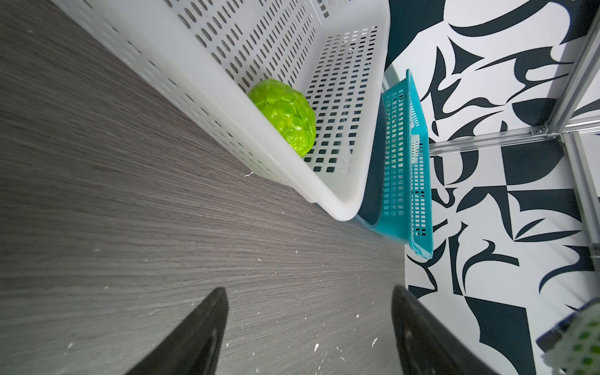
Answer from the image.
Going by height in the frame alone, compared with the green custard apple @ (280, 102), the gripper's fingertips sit lower.
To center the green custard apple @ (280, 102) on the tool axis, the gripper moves 2 centimetres left and 6 centimetres up.
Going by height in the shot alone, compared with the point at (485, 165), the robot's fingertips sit lower.
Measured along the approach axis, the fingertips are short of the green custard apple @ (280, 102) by 11 centimetres.
